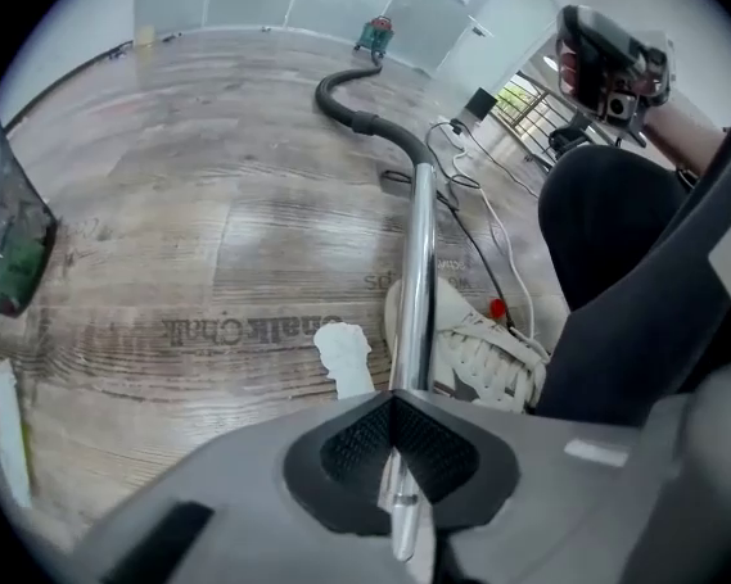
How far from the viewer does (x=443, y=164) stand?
464mm

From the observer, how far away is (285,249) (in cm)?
23.1

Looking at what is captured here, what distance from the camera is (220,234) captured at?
210 mm

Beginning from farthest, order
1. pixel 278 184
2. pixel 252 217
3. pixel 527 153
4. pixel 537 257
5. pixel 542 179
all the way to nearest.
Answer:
1. pixel 527 153
2. pixel 542 179
3. pixel 537 257
4. pixel 278 184
5. pixel 252 217

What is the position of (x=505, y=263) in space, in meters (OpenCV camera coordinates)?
(0.315, -0.067, 0.373)

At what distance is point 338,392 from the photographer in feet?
0.640

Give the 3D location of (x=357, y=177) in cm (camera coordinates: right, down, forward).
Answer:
(-1.7, -20.3, 31.9)

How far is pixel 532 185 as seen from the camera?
93.0 cm

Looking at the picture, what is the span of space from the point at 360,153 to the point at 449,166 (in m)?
0.287

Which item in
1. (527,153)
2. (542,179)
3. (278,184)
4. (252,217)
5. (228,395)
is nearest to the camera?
(228,395)

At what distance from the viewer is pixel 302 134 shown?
12.77 inches

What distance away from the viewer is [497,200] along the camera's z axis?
0.505 meters

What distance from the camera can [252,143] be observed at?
10.94 inches

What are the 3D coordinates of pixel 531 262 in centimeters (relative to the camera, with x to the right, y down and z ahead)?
(46.5, -8.9, 43.4)

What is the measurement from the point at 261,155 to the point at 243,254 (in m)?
0.195

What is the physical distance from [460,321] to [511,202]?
0.676 metres

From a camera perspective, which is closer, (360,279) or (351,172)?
(360,279)

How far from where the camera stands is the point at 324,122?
0.364 meters

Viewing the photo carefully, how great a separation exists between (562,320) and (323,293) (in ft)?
2.087

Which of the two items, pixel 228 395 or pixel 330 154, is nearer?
pixel 228 395

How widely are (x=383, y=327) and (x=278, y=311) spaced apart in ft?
0.407

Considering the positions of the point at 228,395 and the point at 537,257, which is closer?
the point at 228,395

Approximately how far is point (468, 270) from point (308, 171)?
0.324 metres
